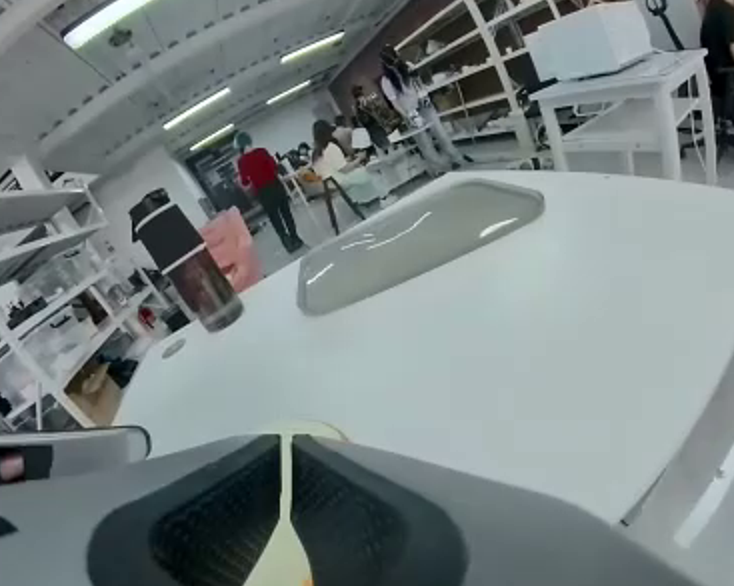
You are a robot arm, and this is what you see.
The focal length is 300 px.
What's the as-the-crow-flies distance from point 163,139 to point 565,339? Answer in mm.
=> 6159 mm
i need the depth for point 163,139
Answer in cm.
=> 425.8 cm
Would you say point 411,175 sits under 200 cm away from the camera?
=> nope
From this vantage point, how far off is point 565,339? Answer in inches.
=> 8.7 in
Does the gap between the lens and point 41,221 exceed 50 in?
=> yep
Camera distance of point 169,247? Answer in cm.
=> 39.9 cm
